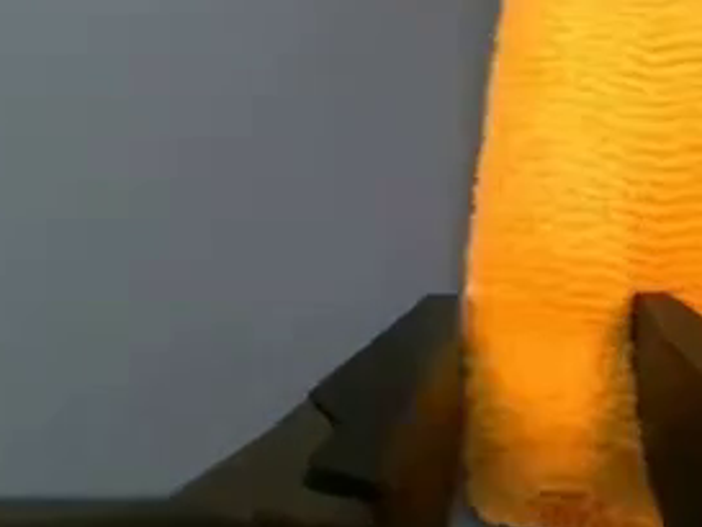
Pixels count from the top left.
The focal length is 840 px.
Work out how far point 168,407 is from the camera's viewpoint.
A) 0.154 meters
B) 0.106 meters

B

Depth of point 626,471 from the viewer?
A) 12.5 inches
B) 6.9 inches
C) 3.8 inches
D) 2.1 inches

C

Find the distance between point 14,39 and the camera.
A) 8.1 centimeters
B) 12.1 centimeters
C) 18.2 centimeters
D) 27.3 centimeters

B

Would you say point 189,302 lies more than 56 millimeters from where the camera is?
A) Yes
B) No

A

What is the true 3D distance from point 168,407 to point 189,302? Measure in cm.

1.3 centimeters

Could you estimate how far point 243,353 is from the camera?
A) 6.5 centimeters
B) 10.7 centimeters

B

